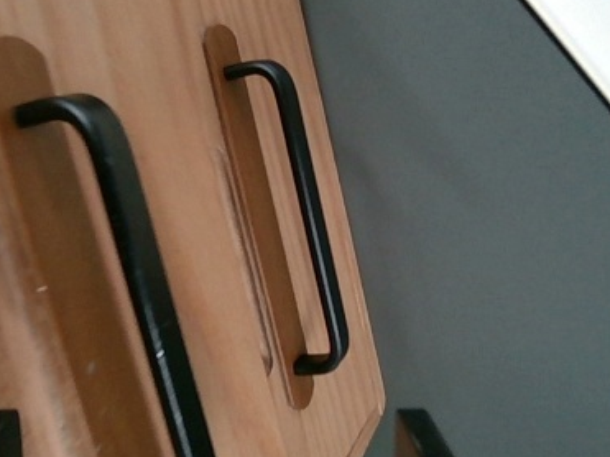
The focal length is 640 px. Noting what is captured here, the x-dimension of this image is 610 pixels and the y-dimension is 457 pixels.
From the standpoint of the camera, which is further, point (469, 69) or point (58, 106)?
point (469, 69)

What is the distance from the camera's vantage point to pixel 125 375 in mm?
213

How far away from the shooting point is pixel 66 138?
20.1 centimetres

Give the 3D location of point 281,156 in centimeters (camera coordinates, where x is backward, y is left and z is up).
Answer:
(-35.3, 1.3, 4.0)

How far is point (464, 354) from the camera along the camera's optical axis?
45.5 cm

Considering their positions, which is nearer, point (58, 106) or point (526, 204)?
point (58, 106)

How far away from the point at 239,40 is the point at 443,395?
11.48 inches

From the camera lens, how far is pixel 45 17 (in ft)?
0.662

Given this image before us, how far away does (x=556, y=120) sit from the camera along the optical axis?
388 millimetres

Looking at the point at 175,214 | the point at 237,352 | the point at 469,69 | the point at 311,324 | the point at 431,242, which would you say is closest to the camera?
the point at 175,214

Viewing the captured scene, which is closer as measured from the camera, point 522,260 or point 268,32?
point 268,32

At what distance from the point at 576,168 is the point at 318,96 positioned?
0.545 ft

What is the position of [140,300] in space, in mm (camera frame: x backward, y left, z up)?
(-181, 48, -21)

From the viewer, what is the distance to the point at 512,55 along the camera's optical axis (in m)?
0.386

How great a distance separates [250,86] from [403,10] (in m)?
0.130

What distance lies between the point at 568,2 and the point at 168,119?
0.242m

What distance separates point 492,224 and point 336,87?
0.136 m

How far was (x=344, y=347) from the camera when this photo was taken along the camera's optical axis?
1.107ft

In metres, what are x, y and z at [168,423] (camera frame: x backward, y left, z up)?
(-0.191, 0.041, -0.059)

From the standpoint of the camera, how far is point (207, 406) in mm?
264

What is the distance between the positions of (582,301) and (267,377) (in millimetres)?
215

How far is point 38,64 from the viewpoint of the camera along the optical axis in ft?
0.635

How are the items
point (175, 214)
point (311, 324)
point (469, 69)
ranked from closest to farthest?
point (175, 214), point (311, 324), point (469, 69)
